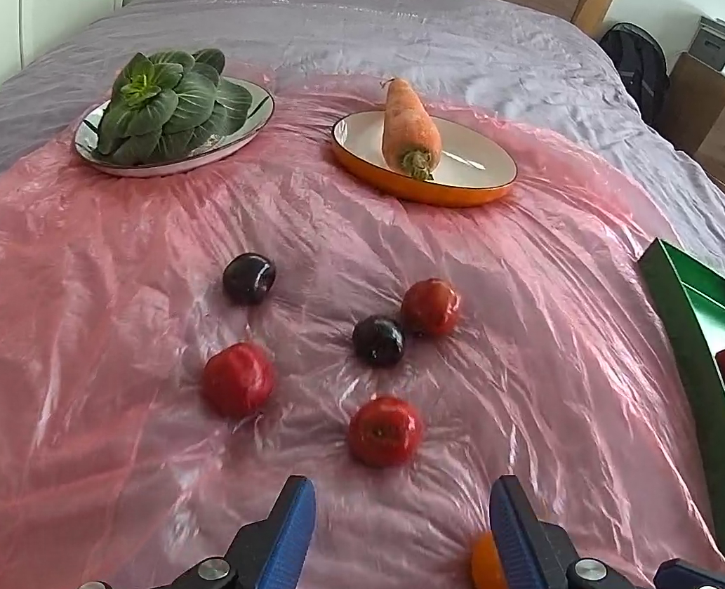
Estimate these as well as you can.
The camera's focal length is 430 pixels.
Question: Please determine how far apart the spot at pixel (568, 520) and the orange-rimmed plate near (446, 192) are. Reply in plain English.
Answer: My estimate is 0.246 meters.

Question: Find the distance between the orange-rimmed plate near (446, 192) and the camera. Reply in plain English.
Answer: The orange-rimmed plate near (446, 192) sits about 0.325 meters away.

Question: Looking at this photo, what's the depth of the carrot near (411, 118)? Reply in plain English.
Answer: Maybe 0.343 meters.

Question: Estimate the real-world distance between the carrot near (411, 118) and the pink plastic sheet near (45, 337). Reply in plain English.
Answer: Roughly 0.308 meters.

Question: Find the distance between the spot at pixel (255, 502) and the spot at pixel (589, 136). Reply in plain English.
Answer: 0.708 meters or so.

Question: how far away is the pink plastic sheet near (45, 337) from the camera in this shot
Reply in plain English.
Answer: Roughly 0.176 meters from the viewpoint.

Question: quick check: the spot at pixel (589, 136) or the spot at pixel (46, 445) closer to cam? Reply in plain English.
Answer: Should be the spot at pixel (46, 445).

Question: How much distance separates the camera from the spot at pixel (471, 421)? Reply in plain English.
Answer: Around 0.197 meters.

